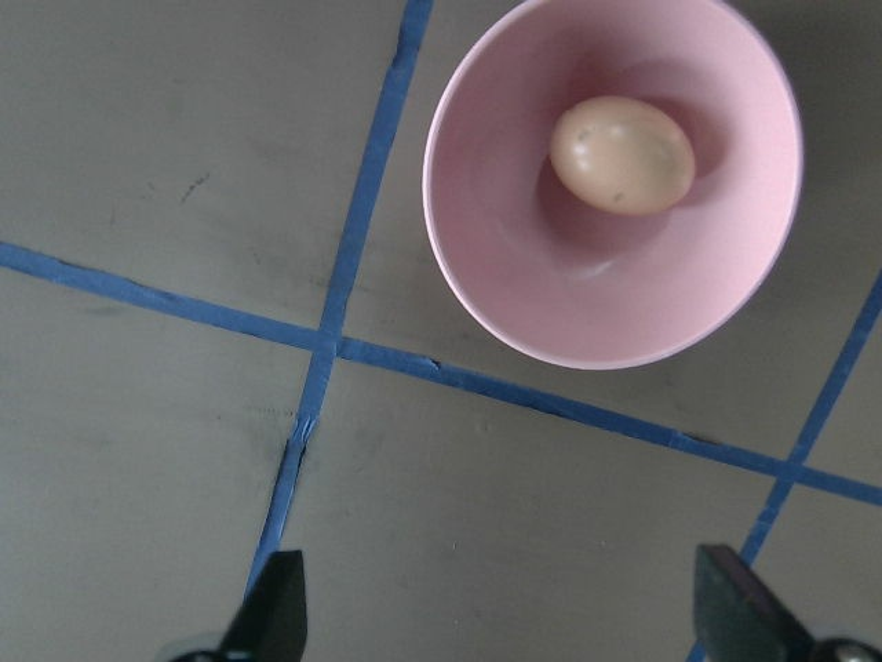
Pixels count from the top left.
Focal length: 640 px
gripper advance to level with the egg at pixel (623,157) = 8.8 cm.
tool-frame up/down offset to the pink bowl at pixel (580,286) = 6.6 cm up.
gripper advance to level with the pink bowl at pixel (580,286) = 11.9 cm.
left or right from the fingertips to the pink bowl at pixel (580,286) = Right.
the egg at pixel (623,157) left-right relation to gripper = Right.
